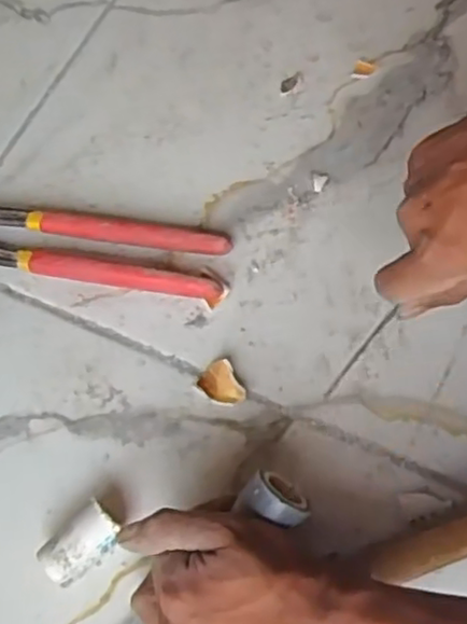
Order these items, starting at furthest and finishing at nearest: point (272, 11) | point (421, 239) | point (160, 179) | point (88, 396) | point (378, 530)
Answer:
point (272, 11) > point (160, 179) > point (88, 396) > point (378, 530) > point (421, 239)

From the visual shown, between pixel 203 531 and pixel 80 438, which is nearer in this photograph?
pixel 203 531

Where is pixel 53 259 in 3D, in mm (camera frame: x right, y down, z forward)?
(-118, -35, 464)

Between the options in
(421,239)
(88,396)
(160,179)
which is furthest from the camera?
(160,179)

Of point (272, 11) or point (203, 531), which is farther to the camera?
point (272, 11)

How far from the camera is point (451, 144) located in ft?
1.074

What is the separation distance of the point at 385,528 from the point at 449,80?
330 millimetres

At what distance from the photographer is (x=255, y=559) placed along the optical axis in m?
0.326

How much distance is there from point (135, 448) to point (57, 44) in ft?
1.093

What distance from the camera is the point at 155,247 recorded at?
477mm

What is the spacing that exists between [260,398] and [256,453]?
0.034m

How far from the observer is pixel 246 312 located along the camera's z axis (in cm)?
46.3

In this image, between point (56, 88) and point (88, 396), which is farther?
point (56, 88)

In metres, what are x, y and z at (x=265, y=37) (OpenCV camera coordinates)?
(0.025, -0.216, 0.553)

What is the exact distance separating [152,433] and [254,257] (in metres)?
0.135

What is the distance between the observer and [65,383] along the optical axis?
448 mm

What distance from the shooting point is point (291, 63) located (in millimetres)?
541

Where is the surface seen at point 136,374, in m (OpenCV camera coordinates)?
(-0.061, 0.039, 0.449)

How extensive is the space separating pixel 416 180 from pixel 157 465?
220 mm

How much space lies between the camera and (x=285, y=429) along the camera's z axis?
432 millimetres

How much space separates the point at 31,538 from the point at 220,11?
1.364ft

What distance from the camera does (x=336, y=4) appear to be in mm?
566

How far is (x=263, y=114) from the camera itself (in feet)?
1.728
